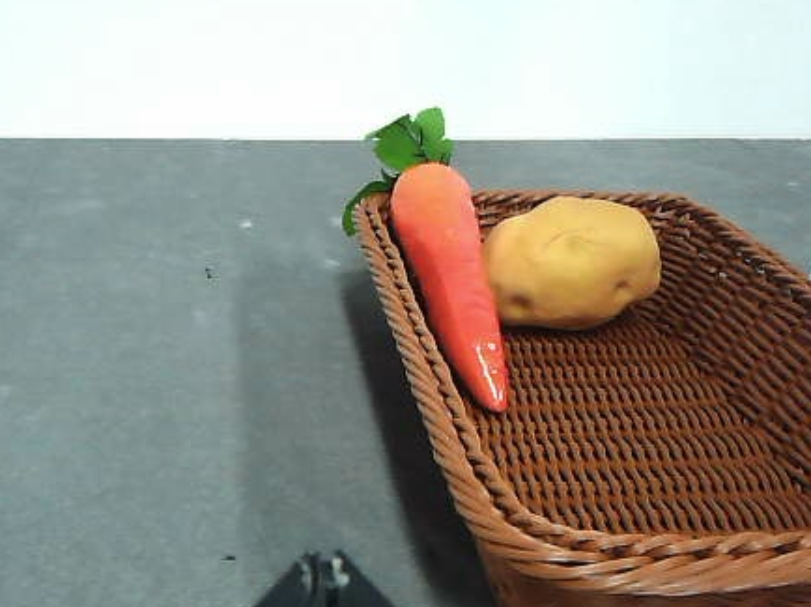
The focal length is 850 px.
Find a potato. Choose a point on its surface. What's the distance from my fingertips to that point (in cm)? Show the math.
Where the fingertips would meet: pixel (323, 579), depth: about 13.3 cm
Potato: pixel (572, 260), depth: about 40.1 cm
Ahead = object depth - fingertip depth = 40.1 - 13.3 = 26.8 cm
Right of the fingertips: about 11.7 cm
Down from the fingertips: about -9.7 cm
Straight-line distance = sqrt(ahead^2 + right^2 + down^2) = sqrt(26.8^2 + 11.7^2 + (-9.7)^2) = 30.8 cm
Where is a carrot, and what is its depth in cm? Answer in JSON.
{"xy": [445, 268], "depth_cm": 39.1}
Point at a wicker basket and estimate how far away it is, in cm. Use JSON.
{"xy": [591, 564], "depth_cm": 21.8}
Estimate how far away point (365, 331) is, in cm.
45.3
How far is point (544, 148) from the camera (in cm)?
75.2
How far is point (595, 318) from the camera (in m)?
0.419
